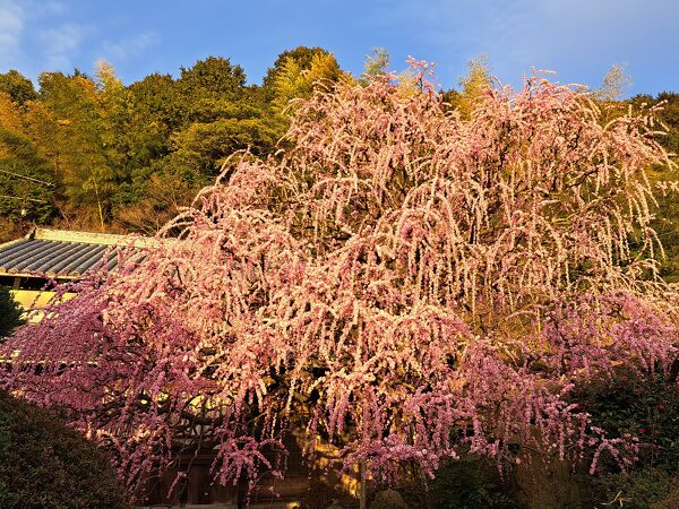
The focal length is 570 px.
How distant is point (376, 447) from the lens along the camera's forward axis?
5.42 meters

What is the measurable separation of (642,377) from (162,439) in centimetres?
691

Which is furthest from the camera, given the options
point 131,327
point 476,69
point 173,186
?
point 173,186

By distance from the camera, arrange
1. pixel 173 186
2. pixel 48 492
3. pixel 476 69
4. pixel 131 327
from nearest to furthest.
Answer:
1. pixel 48 492
2. pixel 131 327
3. pixel 476 69
4. pixel 173 186

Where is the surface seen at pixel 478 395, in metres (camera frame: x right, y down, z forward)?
(1.39, 1.41, 5.72)

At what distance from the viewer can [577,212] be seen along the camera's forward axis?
7057 millimetres

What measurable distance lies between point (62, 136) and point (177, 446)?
92.8ft

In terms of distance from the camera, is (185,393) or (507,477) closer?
(185,393)

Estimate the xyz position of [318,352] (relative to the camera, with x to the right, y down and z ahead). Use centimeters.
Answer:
(-22, 105, 617)

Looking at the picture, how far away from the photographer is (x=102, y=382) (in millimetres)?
6970

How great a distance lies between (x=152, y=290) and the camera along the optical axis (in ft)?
22.5

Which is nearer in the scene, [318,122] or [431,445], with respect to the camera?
[431,445]

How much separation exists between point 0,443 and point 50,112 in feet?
120

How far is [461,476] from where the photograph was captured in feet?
26.7

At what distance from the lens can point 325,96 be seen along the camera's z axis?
331 inches

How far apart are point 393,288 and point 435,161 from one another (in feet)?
5.71

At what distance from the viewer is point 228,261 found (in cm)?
637

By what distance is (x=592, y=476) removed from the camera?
881cm

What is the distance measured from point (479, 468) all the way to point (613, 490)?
2035mm

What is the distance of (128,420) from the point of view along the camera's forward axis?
275 inches

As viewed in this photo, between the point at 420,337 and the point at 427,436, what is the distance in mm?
945

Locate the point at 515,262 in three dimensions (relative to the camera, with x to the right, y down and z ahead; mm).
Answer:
(2139, 103, 6924)

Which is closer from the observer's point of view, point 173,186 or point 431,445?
point 431,445
